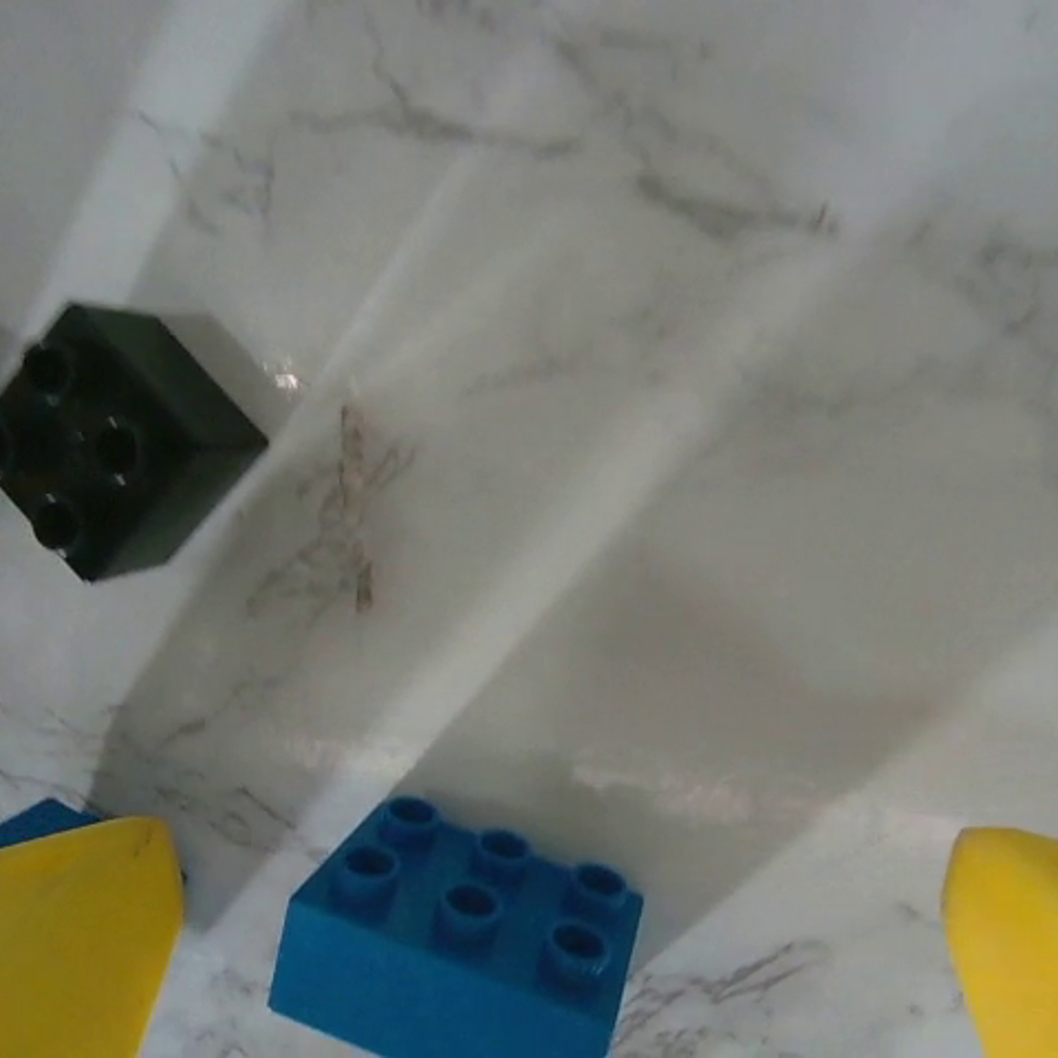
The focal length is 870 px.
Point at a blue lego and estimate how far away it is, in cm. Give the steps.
Position in the image: (437, 937)
Endpoints: (300, 891), (618, 1004)
Size in the image = √((618 − 300)² + (1004 − 891)²) = 337 px
Real size ≈ 4.7 cm
Depth = focal length × real size ÷ size in the image = 870 × 4.7 ÷ 337 = 12.1 cm
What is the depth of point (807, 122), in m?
0.12
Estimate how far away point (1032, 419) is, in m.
0.12
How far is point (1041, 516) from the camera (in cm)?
12.1
